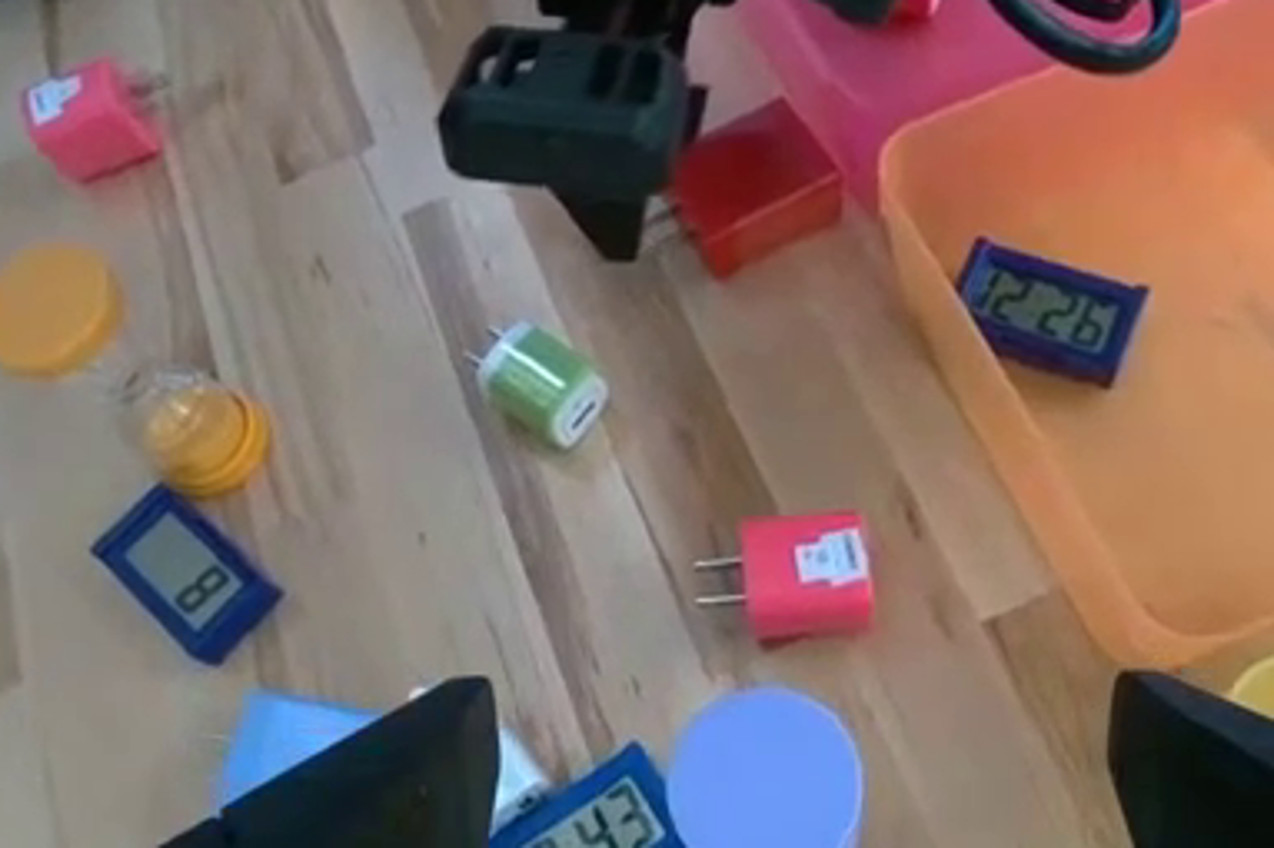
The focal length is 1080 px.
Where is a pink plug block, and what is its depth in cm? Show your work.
Position in the image: (84, 114)
Edge pixels: (37, 144), (141, 101)
Size in the image = sqrt((141 - 37)**2 + (144 - 101)**2) = 113 px
Physical size ~ 4.5 cm
Depth = focal length * physical size / size in the image = 1080 * 4.5 / 113 = 43.0 cm
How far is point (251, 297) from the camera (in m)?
0.432
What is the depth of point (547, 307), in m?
0.413
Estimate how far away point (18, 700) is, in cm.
37.8
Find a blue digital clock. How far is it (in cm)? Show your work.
Position in the image: (1052, 314)
Edge pixels: (1029, 365), (1060, 263)
Size in the image = sqrt((1060 - 1029)**2 + (365 - 263)**2) = 107 px
Physical size ~ 3.8 cm
Depth = focal length * physical size / size in the image = 1080 * 3.8 / 107 = 38.4 cm
